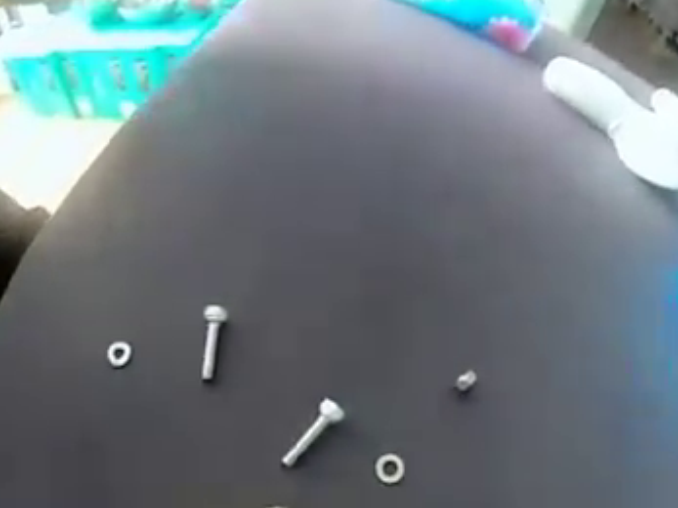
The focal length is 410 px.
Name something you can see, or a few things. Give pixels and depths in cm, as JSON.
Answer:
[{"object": "washer", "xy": [389, 469], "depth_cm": 12.4}, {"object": "dark worktop", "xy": [423, 190], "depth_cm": 19.2}]

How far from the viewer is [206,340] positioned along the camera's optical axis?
5.46 inches

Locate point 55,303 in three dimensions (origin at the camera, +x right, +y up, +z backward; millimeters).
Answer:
(-113, -15, -138)

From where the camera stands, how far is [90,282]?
14.5cm

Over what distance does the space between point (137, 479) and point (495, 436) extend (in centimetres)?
12.8

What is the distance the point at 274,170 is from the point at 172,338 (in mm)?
89

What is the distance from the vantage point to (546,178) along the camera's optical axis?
0.215 meters

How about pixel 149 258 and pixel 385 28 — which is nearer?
pixel 149 258

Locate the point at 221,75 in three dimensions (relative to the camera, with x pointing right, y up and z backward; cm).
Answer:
(-6.5, 11.0, -22.6)

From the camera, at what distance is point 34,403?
0.115 metres

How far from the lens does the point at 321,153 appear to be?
19.5 cm

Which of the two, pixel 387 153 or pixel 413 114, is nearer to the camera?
pixel 387 153

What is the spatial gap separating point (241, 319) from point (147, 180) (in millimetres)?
85

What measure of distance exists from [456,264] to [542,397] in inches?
2.58

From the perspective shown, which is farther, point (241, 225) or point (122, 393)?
point (241, 225)

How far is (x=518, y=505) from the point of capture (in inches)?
4.78

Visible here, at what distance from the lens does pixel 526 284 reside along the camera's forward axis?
173 mm

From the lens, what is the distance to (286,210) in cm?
17.4
